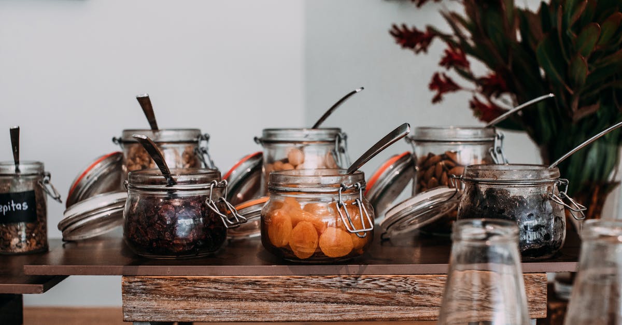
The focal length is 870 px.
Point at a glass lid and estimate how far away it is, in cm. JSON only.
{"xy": [419, 210], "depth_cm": 93.2}
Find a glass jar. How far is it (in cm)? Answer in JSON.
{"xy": [521, 203], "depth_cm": 84.3}
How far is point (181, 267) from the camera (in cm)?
84.3
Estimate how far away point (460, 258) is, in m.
0.565
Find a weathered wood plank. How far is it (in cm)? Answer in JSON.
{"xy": [296, 298], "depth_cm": 84.3}
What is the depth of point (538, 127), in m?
1.117
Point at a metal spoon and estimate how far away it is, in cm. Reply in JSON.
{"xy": [517, 109], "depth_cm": 98.6}
